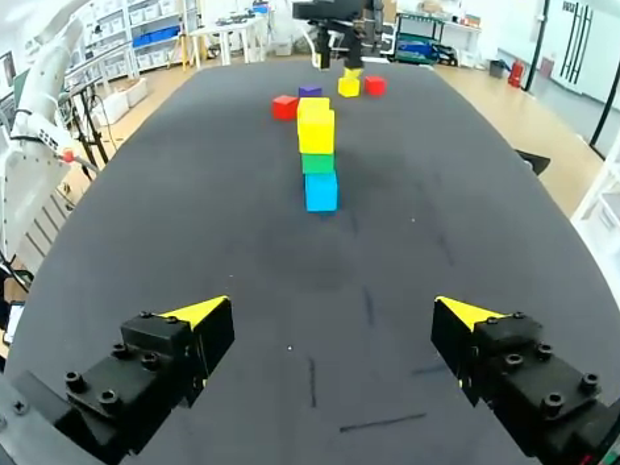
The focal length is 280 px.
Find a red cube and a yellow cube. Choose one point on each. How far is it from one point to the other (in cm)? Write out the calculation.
Red cube: pixel (286, 104), depth ~ 40.6 cm
Yellow cube: pixel (315, 128), depth ~ 23.1 cm
Difference in the image plane ~ 11.0 cm
Depth difference = 40.6 - 23.1 = 17.5 cm
Straight-line distance = sqrt(difference in the image plane**2 + depth difference**2) = sqrt(11.0**2 + 17.5**2) = 20.7 cm
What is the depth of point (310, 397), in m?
0.149
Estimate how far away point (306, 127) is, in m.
0.230
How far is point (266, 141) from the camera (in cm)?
37.0
